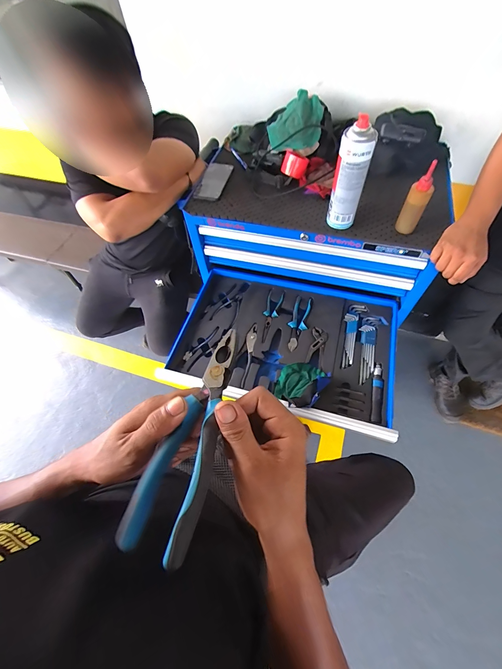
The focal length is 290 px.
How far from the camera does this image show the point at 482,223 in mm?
598

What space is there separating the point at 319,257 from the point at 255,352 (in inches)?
12.74

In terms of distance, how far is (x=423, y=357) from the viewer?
1.538 m

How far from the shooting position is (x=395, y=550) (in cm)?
108.4

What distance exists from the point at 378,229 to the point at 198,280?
2.247 ft

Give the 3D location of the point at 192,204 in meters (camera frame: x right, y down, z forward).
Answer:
(-0.158, -0.353, 0.773)

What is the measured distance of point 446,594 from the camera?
1022mm

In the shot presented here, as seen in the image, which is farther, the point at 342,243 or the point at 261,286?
the point at 261,286

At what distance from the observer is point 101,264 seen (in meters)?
1.214

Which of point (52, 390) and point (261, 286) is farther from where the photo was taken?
point (52, 390)

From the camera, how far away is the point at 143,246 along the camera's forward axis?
3.475 feet

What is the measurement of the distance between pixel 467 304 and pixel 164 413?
115.3 centimetres

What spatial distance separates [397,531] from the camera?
1.106 meters

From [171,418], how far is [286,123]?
0.919 metres

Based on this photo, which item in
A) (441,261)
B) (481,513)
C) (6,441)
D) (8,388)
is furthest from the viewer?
(8,388)

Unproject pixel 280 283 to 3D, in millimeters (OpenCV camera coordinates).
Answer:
(96, -166, 927)

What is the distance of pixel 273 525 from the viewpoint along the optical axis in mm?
239

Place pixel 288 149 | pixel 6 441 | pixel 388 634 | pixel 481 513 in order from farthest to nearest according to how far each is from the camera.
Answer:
pixel 6 441 → pixel 481 513 → pixel 388 634 → pixel 288 149

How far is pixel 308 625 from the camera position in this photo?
0.809 ft

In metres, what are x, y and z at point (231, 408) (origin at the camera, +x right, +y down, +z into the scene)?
(-0.016, 0.062, 0.239)

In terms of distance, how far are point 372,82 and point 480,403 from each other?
1.388 metres

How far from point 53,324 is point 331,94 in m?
1.789
